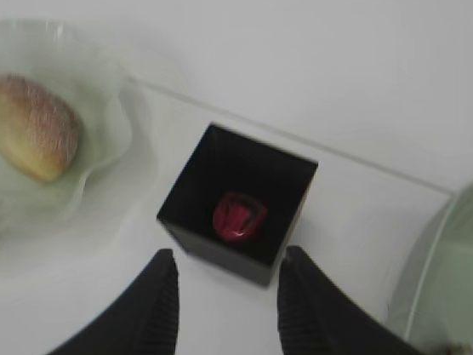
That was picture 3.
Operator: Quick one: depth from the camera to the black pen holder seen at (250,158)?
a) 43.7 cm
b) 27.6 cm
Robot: b
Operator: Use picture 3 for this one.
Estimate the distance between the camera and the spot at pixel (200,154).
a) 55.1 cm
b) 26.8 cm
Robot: b
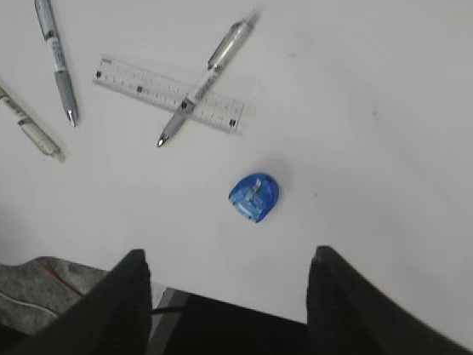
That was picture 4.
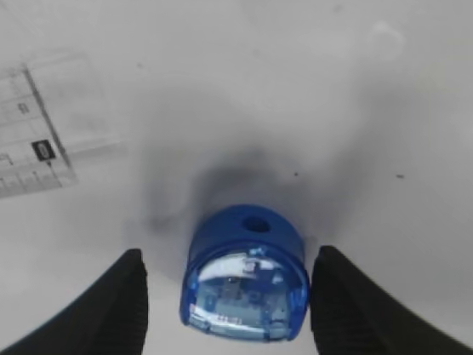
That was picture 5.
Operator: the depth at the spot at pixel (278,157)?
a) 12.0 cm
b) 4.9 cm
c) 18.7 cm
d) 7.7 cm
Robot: a
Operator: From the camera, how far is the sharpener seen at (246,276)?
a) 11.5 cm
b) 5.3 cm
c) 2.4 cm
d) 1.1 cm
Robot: a
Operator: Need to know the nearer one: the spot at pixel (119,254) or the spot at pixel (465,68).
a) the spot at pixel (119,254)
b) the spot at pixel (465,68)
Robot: b
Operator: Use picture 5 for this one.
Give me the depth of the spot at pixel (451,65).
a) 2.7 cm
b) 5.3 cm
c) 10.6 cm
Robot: c
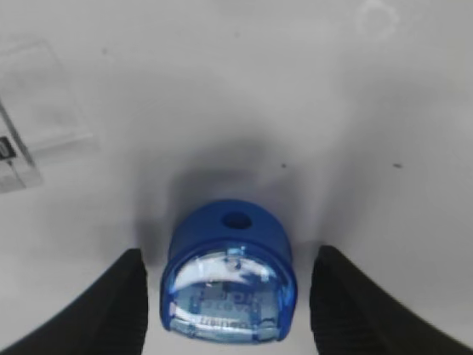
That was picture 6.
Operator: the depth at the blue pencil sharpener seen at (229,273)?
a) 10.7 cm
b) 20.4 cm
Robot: a
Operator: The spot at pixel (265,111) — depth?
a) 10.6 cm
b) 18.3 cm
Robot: a
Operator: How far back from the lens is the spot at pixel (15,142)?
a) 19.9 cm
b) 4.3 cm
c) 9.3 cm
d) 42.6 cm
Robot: c
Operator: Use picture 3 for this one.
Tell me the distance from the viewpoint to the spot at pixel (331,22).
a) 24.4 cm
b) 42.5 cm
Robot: b
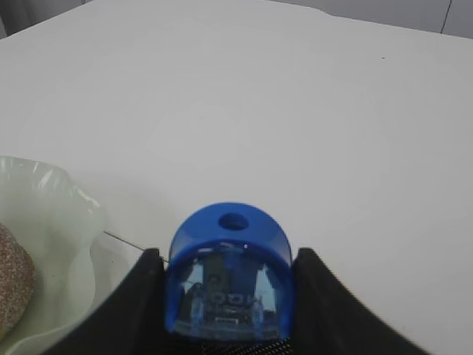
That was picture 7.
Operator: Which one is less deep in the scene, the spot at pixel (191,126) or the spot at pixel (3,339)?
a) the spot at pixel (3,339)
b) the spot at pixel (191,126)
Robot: a
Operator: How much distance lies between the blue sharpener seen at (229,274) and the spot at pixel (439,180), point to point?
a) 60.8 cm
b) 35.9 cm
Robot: b
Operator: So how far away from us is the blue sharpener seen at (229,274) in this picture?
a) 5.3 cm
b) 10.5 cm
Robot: b
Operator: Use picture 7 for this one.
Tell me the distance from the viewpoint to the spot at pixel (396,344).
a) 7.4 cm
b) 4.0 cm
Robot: a
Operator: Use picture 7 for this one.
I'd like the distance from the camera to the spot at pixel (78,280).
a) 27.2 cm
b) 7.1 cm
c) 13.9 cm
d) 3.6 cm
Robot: a
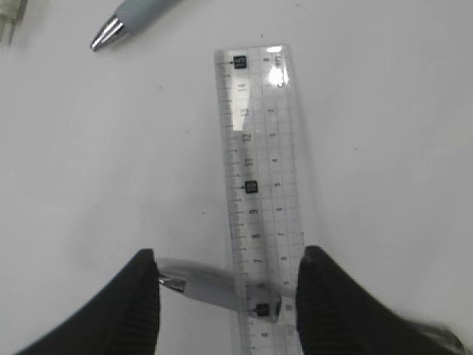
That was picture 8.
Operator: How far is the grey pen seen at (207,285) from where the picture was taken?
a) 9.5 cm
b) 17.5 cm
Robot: b
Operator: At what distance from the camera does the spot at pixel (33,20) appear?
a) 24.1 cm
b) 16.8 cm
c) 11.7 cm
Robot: b
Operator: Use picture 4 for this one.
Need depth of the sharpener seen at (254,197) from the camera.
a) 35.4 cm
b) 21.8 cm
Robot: a
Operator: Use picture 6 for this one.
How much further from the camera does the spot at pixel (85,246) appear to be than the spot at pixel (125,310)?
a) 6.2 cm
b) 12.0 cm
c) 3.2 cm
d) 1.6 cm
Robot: c
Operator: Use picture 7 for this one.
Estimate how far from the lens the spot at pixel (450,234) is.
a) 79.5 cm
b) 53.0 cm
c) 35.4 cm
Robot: c
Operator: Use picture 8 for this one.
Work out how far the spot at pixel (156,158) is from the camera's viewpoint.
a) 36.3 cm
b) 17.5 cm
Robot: b
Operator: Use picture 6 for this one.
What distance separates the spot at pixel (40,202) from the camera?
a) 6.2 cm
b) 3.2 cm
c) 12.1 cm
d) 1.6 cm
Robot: c
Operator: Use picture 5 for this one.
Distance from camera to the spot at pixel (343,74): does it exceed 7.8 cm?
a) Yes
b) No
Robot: a
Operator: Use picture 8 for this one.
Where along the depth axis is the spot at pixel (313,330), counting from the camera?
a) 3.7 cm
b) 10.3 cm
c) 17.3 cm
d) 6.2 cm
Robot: b
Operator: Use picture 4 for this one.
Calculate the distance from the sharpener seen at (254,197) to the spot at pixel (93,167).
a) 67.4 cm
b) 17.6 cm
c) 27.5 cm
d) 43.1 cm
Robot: b
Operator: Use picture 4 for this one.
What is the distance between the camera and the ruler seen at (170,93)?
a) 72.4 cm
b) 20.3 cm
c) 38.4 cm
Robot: c
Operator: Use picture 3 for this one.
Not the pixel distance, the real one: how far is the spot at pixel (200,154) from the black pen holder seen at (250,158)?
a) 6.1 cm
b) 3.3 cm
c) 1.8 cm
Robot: b
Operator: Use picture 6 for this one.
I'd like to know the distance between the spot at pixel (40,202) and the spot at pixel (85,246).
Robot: 1.9 cm
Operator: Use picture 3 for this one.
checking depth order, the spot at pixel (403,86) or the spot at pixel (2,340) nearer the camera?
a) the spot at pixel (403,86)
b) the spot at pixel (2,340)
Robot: b
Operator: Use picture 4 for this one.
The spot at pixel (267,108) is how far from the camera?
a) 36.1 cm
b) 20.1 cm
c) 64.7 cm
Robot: a
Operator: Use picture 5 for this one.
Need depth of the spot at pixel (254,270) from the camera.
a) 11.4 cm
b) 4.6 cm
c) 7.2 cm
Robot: a
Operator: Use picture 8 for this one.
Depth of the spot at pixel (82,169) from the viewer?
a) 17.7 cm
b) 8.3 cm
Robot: a
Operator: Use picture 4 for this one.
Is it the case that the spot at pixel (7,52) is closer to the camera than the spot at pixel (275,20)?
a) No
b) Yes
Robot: a
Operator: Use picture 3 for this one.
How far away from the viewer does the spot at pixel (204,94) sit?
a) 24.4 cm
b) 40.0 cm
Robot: b
